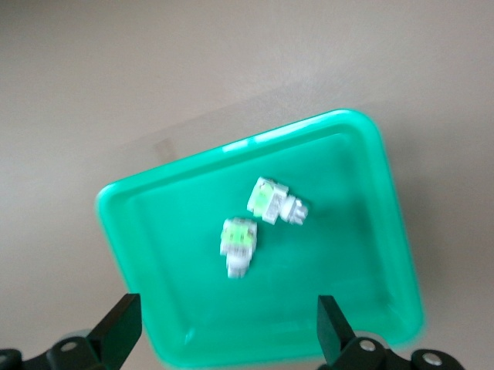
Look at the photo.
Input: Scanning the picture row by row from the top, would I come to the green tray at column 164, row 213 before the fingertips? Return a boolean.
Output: true
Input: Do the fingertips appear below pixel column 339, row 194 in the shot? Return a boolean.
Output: true
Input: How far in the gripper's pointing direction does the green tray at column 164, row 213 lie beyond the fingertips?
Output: about 0.226 m
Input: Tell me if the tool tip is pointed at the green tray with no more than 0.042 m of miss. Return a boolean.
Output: false
